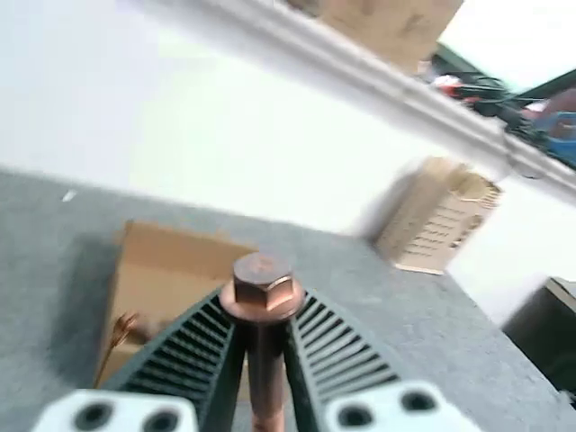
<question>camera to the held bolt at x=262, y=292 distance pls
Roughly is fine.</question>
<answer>The camera is 107 millimetres from the held bolt at x=262, y=292.</answer>
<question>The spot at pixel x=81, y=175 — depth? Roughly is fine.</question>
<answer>The spot at pixel x=81, y=175 sits about 466 millimetres away.</answer>
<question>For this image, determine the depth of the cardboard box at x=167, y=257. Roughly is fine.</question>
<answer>Roughly 405 millimetres.</answer>
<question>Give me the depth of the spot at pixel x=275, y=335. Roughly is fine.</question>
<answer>That's 109 millimetres.</answer>
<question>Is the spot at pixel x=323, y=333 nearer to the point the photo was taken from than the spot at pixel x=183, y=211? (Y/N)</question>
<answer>Y.</answer>
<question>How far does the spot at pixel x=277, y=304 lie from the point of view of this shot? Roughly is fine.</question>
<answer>110 millimetres, roughly.</answer>
